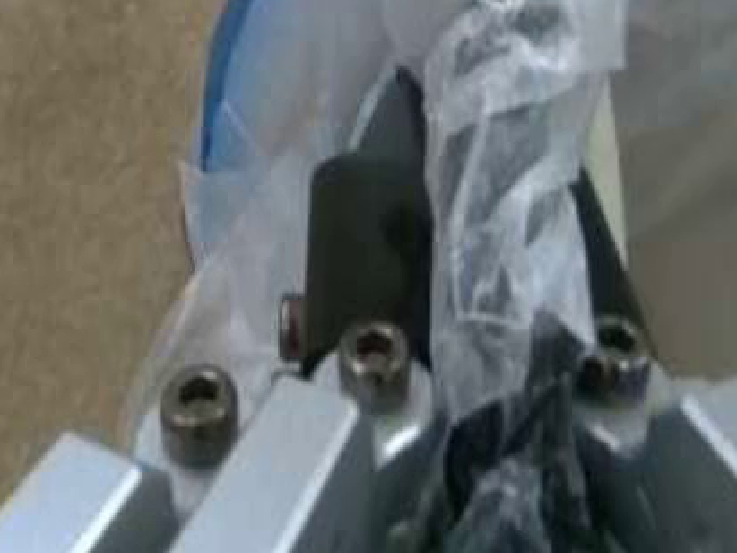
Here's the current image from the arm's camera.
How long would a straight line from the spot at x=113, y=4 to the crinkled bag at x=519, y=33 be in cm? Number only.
34.6
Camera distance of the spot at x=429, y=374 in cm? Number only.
10.3
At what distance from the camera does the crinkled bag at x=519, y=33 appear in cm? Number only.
10.3
